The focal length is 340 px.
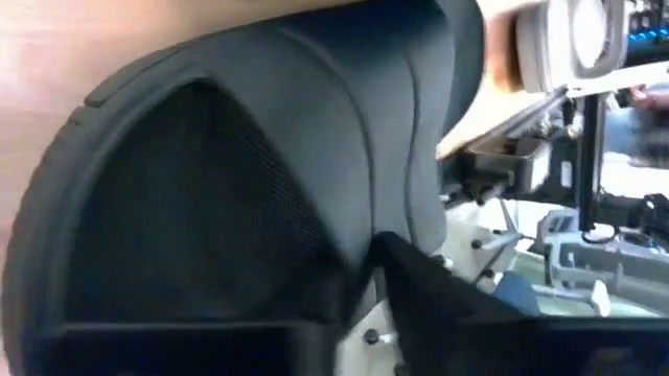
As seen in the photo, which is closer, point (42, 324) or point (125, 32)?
point (42, 324)

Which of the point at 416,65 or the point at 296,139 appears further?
the point at 416,65

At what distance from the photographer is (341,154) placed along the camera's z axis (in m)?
0.10

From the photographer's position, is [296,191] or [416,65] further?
[416,65]

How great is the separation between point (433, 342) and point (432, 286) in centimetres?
1.0

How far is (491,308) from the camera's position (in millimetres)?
60

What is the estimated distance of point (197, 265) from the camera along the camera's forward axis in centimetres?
9.9

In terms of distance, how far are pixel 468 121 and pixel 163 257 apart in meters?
0.23

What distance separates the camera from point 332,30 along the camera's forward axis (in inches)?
4.17

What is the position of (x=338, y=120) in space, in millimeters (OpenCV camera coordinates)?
(0, -20, 94)

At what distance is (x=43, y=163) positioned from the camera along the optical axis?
8.6cm

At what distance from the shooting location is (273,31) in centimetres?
9.8

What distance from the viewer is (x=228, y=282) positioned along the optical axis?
0.10 meters

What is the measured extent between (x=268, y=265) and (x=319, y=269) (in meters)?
0.03

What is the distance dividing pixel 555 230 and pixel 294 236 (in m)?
2.48

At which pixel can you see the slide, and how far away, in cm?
[261,179], 9.2 cm

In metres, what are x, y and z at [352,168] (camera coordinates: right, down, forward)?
(0.005, -0.006, 0.098)

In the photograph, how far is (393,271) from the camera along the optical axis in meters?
0.09
